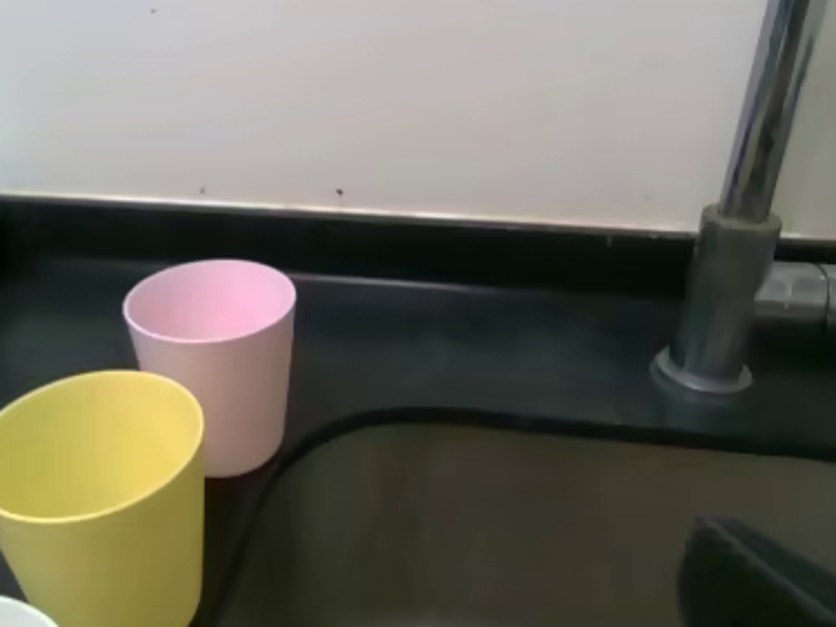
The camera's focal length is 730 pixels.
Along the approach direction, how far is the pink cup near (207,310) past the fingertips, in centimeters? I'd say 22.5 cm.
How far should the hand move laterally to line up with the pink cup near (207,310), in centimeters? 6.0 cm left, roughly.
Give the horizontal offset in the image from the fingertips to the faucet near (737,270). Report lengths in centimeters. 19.3 cm right, more or less.
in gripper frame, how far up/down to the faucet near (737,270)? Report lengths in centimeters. It's 8.7 cm down in the gripper's frame.
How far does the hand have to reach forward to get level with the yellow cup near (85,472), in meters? Around 0.133 m forward.
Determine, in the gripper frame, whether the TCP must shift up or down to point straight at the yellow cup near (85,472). Shift down.
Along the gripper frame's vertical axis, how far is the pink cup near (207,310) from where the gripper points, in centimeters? You'd move 10.3 cm down.
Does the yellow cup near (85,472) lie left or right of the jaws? Left, that's it.
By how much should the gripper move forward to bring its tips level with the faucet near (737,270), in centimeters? The faucet near (737,270): 24.0 cm.
